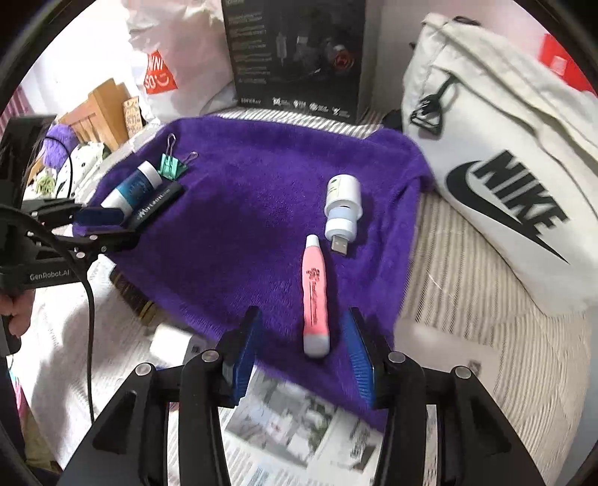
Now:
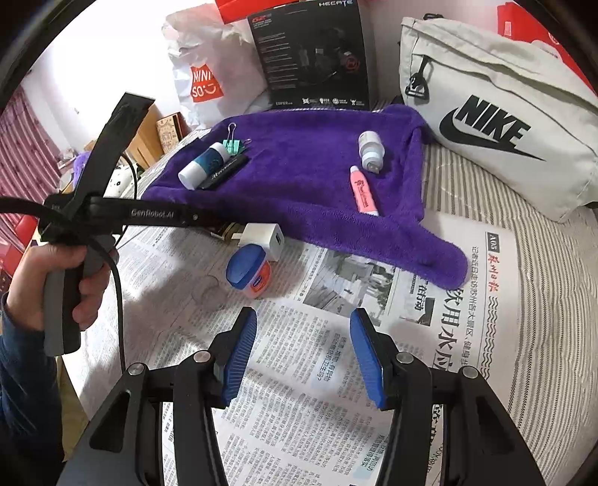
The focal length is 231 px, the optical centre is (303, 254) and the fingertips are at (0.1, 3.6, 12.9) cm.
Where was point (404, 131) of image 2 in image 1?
[396, 177]
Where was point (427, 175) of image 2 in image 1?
[414, 249]
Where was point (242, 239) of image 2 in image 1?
[153, 349]
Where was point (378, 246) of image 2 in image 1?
[317, 387]
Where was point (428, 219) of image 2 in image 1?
[401, 337]
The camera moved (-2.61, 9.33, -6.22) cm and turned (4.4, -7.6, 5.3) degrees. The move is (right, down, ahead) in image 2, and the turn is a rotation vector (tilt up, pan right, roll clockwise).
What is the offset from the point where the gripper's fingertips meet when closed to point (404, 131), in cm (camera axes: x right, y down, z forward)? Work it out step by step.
In image 1: (396, 177)
Lens distortion: too large to triangulate
Depth ≈ 24.6 cm
Right of the camera ≈ 13.0 cm
Down from the camera ≈ -16.0 cm
Offset = (right, down, depth) − fingertips = (13.0, -16.0, 24.6) − (0.1, 3.6, 12.9) = (12.9, -19.6, 11.7) cm
Would the fingertips close on that exact spot? no
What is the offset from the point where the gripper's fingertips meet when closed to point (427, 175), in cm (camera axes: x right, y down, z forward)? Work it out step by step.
In image 1: (414, 249)
Lens distortion: too large to triangulate
Depth ≈ 23.1 cm
Right of the camera ≈ 14.5 cm
Down from the camera ≈ -9.3 cm
Offset = (right, down, depth) − fingertips = (14.5, -9.3, 23.1) − (0.1, 3.6, 12.9) = (14.4, -12.9, 10.2) cm
Would the fingertips close on that exact spot? no
